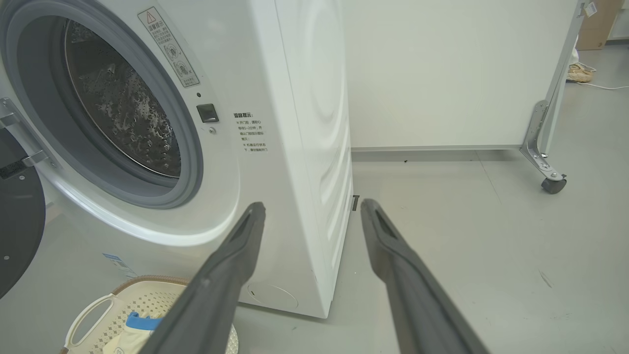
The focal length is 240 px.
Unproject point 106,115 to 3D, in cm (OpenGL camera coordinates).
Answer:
(-42.6, 16.5, -48.4)

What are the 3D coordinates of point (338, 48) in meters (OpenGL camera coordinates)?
(0.054, 0.321, -0.526)

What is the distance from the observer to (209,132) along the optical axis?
31.2 centimetres

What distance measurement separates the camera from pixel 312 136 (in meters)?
0.37

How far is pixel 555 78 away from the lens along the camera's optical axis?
28.62 inches

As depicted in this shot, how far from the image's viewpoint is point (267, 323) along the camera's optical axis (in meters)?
0.57

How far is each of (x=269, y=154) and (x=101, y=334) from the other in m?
0.56

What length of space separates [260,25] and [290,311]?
54.0cm

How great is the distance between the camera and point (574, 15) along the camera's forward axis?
0.62 metres

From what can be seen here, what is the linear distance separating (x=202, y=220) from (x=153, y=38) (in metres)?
0.28

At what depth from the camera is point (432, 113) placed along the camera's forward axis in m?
0.86

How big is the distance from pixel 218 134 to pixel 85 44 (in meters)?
0.37

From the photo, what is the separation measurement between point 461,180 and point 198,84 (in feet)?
2.99

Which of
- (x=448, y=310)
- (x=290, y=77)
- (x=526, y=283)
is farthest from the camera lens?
(x=526, y=283)

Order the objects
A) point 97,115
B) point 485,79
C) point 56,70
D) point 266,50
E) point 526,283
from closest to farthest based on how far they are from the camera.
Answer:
1. point 266,50
2. point 56,70
3. point 97,115
4. point 526,283
5. point 485,79

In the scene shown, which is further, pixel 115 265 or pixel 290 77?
pixel 115 265

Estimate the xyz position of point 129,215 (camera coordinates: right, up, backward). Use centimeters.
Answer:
(-38.6, -4.1, -50.0)

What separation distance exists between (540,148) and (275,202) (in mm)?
1035

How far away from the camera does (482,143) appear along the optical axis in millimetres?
890

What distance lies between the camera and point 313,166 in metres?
0.38

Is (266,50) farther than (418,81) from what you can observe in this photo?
No

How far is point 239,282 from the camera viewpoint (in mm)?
80

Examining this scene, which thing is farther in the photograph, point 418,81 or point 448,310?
point 418,81
